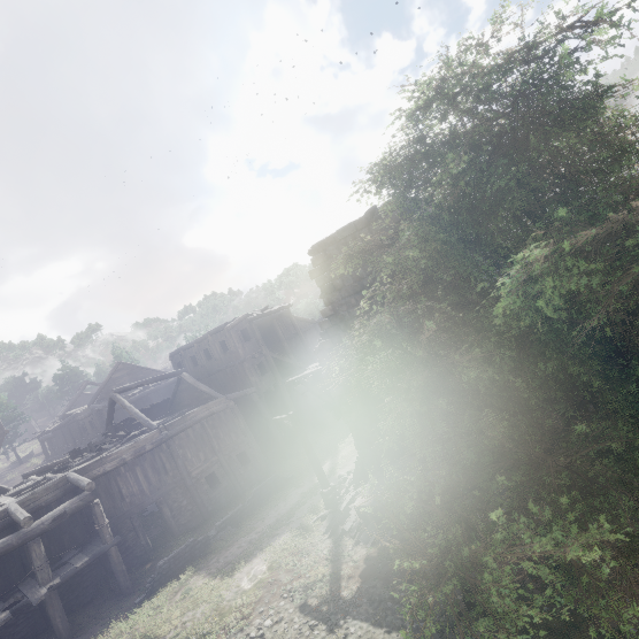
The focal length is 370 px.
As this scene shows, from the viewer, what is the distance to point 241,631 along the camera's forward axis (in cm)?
1079

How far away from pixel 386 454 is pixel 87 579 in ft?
47.9

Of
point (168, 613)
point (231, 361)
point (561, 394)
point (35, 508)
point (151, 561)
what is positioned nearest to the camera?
point (561, 394)

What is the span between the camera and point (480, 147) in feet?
15.3

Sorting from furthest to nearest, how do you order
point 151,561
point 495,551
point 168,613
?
point 151,561
point 168,613
point 495,551

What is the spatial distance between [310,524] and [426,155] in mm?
14803

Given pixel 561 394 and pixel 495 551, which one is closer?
pixel 495 551

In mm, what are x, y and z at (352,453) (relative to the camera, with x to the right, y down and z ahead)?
(1946, 8029, 21875)

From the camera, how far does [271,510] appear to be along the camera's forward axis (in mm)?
18127

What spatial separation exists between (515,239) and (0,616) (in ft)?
63.8

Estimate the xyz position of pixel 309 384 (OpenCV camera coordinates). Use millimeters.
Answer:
(-463, 3061, 17125)

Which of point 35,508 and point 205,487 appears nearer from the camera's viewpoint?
point 35,508

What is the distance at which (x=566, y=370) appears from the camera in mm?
5829

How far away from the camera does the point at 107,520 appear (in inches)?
623

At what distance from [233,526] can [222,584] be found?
4.81 meters

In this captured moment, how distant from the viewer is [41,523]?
1417cm

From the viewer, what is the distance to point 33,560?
13.7 meters

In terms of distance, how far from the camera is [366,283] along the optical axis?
13.9 m

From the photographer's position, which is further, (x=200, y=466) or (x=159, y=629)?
(x=200, y=466)

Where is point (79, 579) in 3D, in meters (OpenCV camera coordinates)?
(-10.70, 11.65, 16.09)

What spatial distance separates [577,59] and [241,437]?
24.0m

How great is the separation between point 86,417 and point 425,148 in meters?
39.6

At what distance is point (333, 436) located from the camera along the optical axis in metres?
26.5
